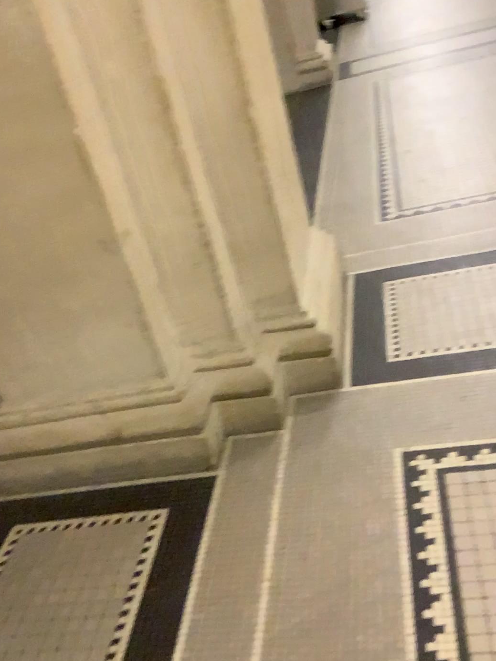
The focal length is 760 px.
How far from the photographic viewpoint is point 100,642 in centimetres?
174

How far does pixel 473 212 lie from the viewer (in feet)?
10.9

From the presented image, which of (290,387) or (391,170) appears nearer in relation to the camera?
(290,387)

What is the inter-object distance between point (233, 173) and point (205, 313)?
414 mm

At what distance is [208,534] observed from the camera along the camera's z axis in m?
1.97

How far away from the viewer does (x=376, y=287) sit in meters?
2.93

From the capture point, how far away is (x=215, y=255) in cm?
219

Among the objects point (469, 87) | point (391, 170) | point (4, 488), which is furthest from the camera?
point (469, 87)

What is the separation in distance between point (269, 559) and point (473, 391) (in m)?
0.81

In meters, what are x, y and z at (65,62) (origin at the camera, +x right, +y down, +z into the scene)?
(-0.44, -0.65, 1.83)

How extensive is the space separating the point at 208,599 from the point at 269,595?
0.15m

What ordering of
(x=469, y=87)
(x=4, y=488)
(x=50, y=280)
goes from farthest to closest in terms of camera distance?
(x=469, y=87)
(x=4, y=488)
(x=50, y=280)

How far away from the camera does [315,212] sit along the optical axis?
379 cm

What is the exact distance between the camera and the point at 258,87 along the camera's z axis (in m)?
2.13

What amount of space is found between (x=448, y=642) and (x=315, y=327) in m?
1.13

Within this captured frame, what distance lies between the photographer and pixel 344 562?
177cm

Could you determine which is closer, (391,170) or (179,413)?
(179,413)

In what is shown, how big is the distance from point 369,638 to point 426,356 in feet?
3.54

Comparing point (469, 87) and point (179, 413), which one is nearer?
point (179, 413)

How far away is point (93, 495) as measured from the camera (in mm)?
2224

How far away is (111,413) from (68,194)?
0.65 metres

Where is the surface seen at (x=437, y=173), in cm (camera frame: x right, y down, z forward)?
(96, -79, 385)

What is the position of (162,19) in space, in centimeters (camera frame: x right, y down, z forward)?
(-22, -79, 192)
